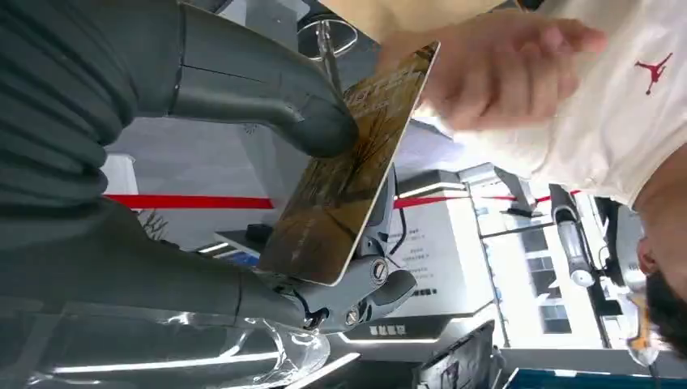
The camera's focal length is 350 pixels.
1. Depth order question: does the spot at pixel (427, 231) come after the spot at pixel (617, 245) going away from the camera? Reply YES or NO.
YES
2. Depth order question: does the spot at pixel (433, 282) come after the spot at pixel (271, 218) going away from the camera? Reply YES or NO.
YES
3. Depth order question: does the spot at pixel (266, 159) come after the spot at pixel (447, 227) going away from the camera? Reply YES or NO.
NO
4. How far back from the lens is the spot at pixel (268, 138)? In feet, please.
4.2 feet
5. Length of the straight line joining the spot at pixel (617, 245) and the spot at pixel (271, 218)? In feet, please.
4.6 feet
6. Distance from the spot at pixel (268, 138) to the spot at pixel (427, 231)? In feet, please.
15.4 feet
